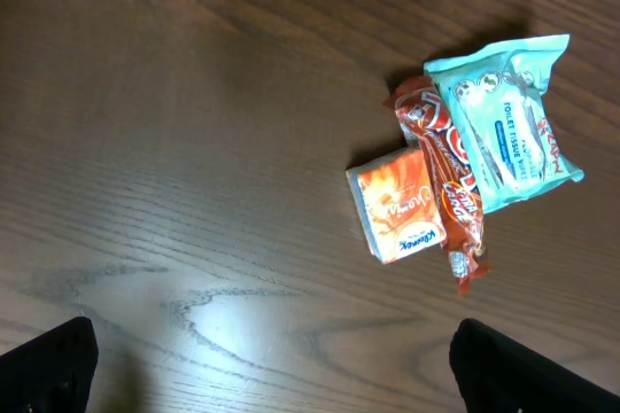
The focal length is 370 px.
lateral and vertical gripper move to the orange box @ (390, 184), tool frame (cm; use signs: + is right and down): 8.3, 2.8
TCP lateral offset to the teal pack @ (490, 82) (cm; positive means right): 14.8
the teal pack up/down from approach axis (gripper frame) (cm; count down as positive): -3.8
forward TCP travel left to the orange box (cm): 16.9
